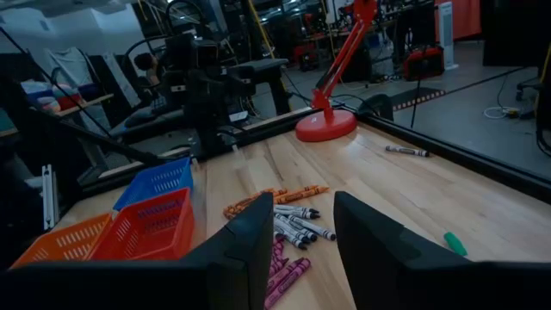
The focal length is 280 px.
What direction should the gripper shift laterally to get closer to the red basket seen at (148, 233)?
left
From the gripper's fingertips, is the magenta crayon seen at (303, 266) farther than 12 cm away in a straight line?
yep
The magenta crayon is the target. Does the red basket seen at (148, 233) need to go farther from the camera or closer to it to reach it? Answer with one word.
closer
